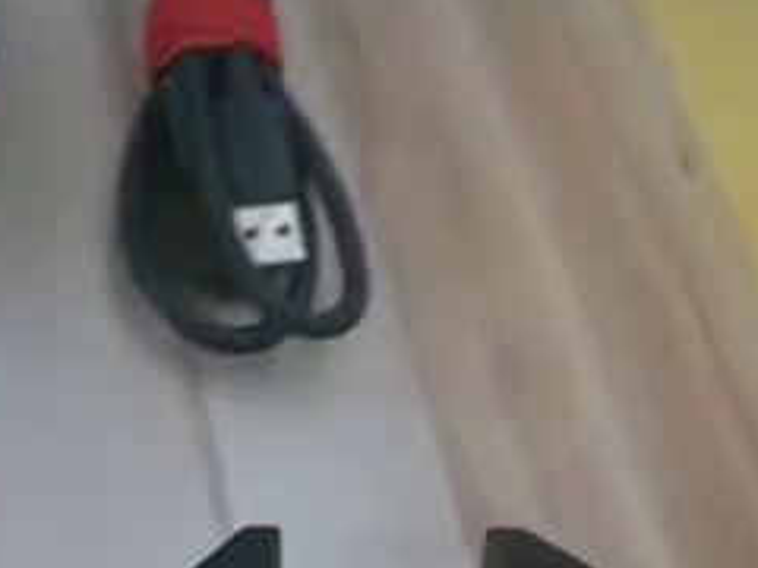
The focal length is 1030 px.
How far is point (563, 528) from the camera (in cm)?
20.0
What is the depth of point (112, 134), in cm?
21.1
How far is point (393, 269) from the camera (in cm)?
21.7
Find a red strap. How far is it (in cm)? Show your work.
Location: (210, 7)
Opposite edges: (147, 20), (272, 10)
Size in pixels = √((272 − 147)² + (20 − 10)²) = 125 px
Physical size ≈ 2.5 cm
Distance from the camera = focal length × physical size / size in pixels = 1030 × 2.5 / 125 = 20.6 cm
